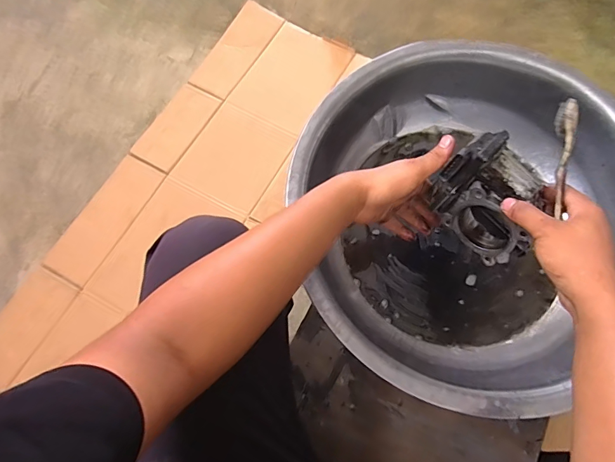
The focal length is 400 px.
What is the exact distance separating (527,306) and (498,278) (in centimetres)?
6.0

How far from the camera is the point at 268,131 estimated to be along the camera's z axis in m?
1.168

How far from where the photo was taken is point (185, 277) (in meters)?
0.353

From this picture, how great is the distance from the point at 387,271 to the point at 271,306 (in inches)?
11.68

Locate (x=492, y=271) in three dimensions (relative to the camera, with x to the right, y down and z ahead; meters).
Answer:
(0.291, 0.064, 0.609)

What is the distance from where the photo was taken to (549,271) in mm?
359

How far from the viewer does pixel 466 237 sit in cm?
48.4

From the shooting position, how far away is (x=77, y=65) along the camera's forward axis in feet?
3.933

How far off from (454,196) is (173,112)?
91.7 cm

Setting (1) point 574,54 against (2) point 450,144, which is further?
(1) point 574,54

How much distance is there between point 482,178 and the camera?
416mm

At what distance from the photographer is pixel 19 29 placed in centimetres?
125.5

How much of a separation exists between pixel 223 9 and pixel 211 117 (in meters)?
0.370

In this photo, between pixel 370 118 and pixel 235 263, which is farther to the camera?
pixel 370 118

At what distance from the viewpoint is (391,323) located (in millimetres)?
599

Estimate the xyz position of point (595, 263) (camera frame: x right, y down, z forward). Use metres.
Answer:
(0.256, 0.029, 0.335)

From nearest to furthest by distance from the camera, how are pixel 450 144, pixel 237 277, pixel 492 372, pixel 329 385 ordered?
pixel 237 277
pixel 450 144
pixel 492 372
pixel 329 385

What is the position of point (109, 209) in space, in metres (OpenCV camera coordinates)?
(-0.491, -0.057, 1.066)

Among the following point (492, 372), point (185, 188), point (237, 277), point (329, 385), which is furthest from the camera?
point (185, 188)

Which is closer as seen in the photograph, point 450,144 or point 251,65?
point 450,144

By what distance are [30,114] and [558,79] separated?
1278mm

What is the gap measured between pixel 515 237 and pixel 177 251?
0.380m

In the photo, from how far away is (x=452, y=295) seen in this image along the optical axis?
61.0 cm
